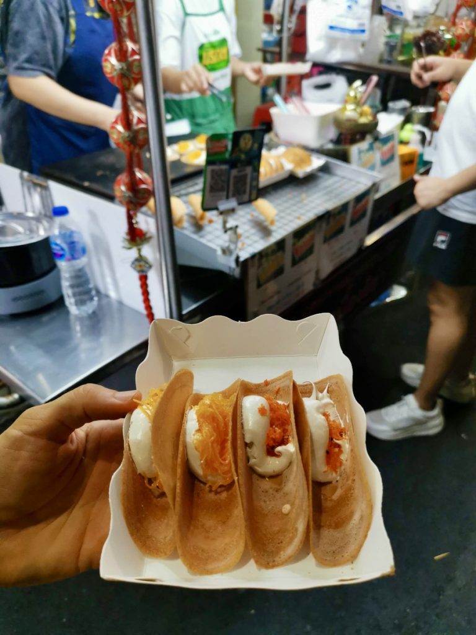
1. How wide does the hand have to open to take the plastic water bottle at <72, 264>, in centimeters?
5.8
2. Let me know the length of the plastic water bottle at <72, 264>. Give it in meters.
0.233
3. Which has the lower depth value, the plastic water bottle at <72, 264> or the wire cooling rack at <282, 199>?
plastic water bottle
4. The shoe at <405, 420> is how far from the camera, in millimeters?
1652
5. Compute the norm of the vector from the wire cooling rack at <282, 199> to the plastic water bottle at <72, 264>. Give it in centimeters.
56.5
